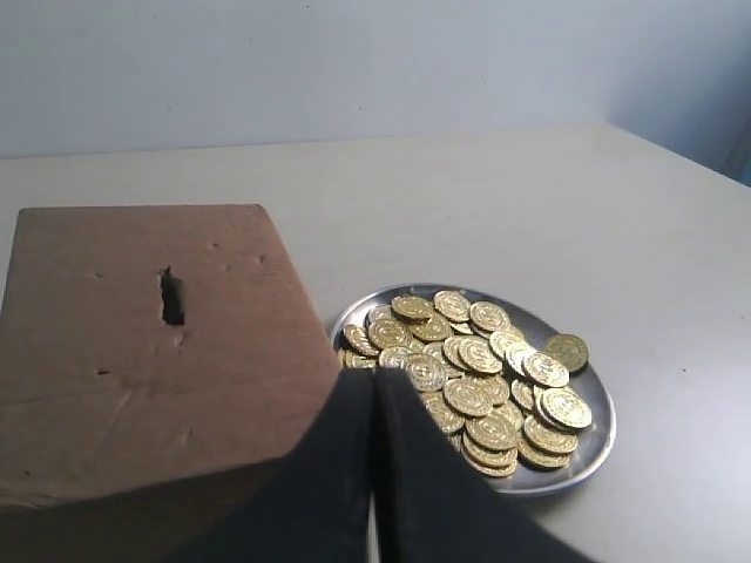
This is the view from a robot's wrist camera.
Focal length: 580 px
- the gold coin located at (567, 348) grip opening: 3 cm.
